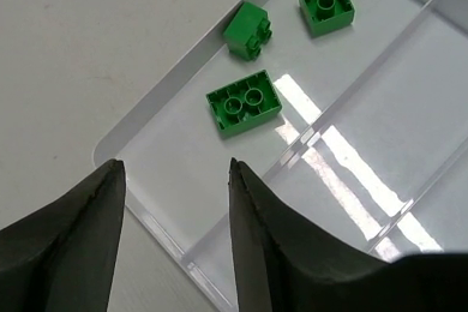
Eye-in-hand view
[request] What's the lateral misalignment of the shallow white plastic tray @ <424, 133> relative to the jaws?
A. right: 6.5 in
B. left: 6.5 in
[reply] A
[request] Could you tell me how far to the left or right the dark green rectangular plastic brick @ <245, 103> is from the fingers?
A. left: 1.6 in
B. right: 1.6 in
[reply] B
[request] To grab the dark green lego @ <324, 1>, do I steer left or right?
A. left
B. right
[reply] B
[request] How far must the end effector move forward until its tips are level with the shallow white plastic tray?
A. 7.4 in
B. 4.7 in
[reply] B
